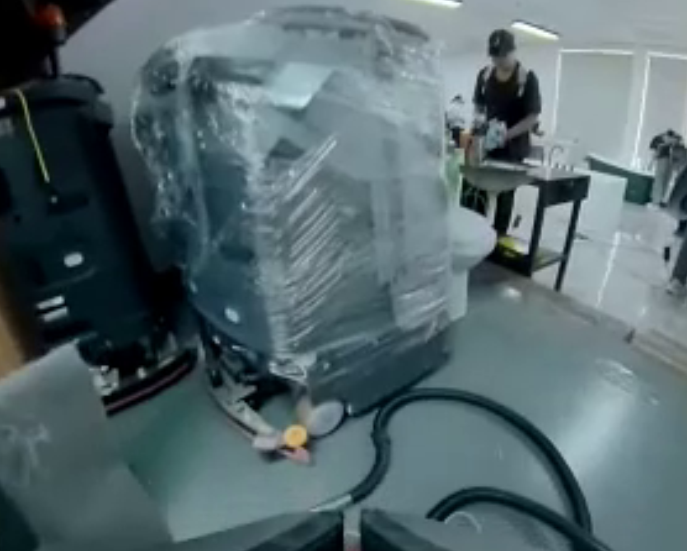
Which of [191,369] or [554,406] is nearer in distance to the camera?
[554,406]

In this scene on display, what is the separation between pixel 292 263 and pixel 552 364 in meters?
1.06

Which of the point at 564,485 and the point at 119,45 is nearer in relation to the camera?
the point at 564,485

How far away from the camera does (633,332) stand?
4.836 ft

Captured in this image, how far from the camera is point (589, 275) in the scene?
7.965 feet

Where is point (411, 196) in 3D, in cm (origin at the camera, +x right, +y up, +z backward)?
(16.4, 19.4, -90.3)

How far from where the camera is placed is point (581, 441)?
0.91 metres

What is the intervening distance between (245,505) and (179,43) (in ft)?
3.27

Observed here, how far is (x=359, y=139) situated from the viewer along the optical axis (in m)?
0.77

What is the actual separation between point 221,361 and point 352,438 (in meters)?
0.47

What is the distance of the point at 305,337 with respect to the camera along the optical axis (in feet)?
2.79

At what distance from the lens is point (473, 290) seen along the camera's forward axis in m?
1.80

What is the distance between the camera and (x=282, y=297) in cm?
80.1

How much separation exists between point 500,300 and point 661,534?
3.979ft

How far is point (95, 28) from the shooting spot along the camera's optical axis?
133.5cm

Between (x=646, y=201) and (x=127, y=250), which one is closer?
(x=127, y=250)

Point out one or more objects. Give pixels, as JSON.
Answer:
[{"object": "grey dust bag", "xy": [16, 436]}]

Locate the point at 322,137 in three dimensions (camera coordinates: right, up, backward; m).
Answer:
(-0.041, 0.272, -0.725)
